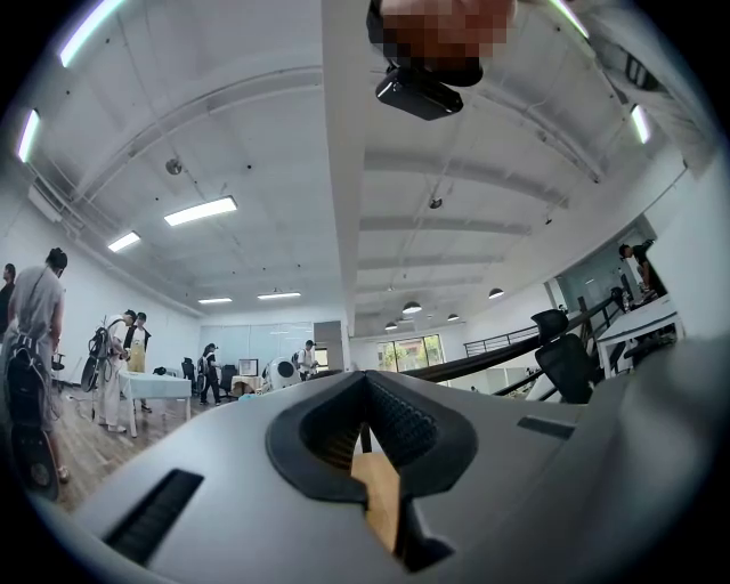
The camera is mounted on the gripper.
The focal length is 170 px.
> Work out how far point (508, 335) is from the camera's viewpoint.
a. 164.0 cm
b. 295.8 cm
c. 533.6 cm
c. 533.6 cm
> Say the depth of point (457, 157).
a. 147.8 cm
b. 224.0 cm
b. 224.0 cm
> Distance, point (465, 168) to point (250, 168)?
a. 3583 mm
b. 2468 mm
a. 3583 mm
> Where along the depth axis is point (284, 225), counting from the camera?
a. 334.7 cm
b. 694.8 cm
a. 334.7 cm
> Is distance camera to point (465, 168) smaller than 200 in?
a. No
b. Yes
b. Yes
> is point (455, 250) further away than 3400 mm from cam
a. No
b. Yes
b. Yes
